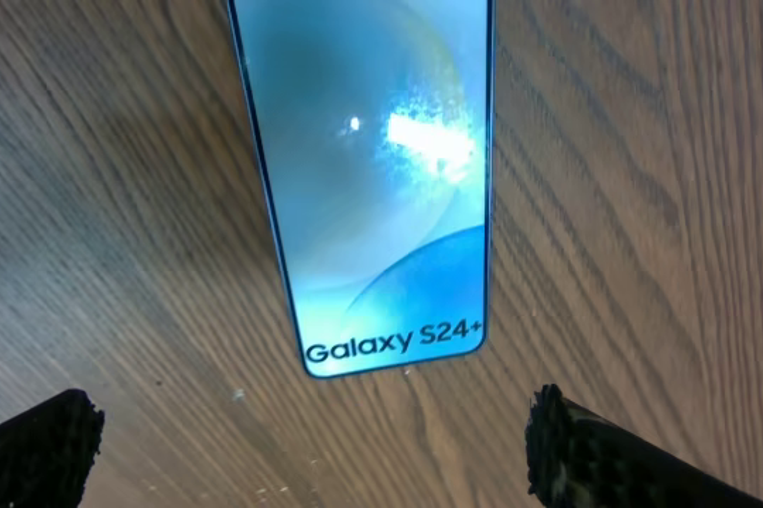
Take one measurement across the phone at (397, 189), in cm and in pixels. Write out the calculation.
Physical span ≈ 7.6 cm
Edges: (264, 189), (492, 189)
Apparent span = 492 - 264 = 228 px
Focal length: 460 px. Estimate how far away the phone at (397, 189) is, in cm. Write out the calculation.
Depth = focal length * physical span / apparent span = 460 * 7.6 / 228 = 15.3 cm
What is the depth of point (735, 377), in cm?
22.0
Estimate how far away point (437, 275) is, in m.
0.168
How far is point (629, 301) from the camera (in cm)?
19.4
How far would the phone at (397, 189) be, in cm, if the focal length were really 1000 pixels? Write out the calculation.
Depth = focal length * physical span / apparent span = 1000 * 7.6 / 228 = 33.3 cm
